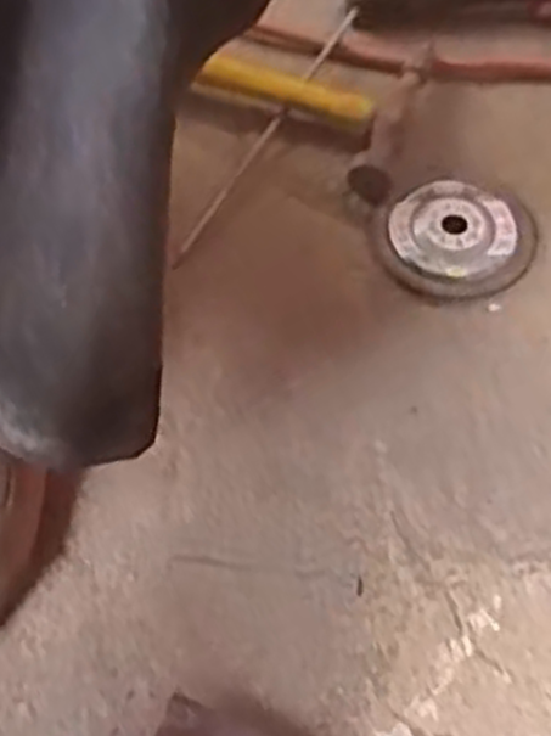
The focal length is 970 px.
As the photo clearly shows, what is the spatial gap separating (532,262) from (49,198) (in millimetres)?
384

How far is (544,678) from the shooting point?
500 mm

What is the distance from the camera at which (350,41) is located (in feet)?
2.277

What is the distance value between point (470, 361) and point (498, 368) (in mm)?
16

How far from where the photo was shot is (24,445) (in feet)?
1.401

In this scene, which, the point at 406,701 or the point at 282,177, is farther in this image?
the point at 282,177

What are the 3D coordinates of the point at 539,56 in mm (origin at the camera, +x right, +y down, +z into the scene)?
(166, -197, 701)

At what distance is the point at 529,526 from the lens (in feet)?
1.778

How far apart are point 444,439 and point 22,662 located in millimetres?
262

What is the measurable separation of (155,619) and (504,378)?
24.2cm

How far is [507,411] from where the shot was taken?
0.574 meters

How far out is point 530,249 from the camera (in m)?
0.625

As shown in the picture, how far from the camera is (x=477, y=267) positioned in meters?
0.615

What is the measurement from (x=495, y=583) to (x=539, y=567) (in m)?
0.025

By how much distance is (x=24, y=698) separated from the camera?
471 mm

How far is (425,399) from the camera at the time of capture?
22.48 inches

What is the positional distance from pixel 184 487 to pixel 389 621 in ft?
0.431

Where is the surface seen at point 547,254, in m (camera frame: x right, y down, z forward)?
(0.158, -0.063, 0.623)

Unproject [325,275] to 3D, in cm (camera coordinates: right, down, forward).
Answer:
(2.8, -5.3, 61.3)
